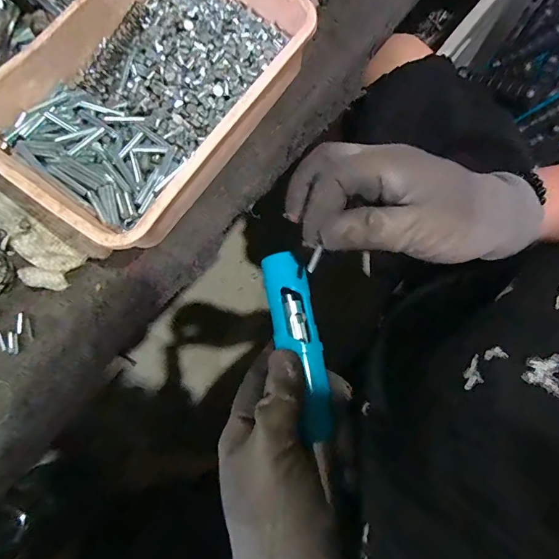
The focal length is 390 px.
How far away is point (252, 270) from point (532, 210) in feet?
2.10

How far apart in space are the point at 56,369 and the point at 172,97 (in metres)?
0.19

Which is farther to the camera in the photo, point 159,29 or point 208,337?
point 208,337

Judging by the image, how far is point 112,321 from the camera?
0.26 metres

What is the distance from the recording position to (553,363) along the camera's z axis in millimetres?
166

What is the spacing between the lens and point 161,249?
0.26 metres

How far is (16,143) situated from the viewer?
255 millimetres

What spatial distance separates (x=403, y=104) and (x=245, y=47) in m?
0.18

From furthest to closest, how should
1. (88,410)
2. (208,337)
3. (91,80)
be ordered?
(208,337) > (88,410) > (91,80)

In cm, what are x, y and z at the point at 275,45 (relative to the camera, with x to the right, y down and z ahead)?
(-0.2, -16.5, 27.0)

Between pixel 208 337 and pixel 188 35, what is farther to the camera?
pixel 208 337

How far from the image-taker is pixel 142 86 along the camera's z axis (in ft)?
0.90

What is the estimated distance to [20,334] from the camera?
0.25 metres

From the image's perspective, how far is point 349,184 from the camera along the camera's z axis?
0.747ft

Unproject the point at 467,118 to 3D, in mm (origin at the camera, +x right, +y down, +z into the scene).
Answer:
(184, -157, 365)

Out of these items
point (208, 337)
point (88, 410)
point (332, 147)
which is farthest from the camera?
point (208, 337)

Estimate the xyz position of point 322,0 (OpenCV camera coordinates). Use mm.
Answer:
(34, -215, 291)

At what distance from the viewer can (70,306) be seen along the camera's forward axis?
25.6 cm

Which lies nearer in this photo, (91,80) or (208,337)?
(91,80)

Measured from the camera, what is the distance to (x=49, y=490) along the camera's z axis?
2.064 ft

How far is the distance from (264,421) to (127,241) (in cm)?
12.3

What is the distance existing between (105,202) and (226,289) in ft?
1.86

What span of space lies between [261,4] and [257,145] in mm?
97
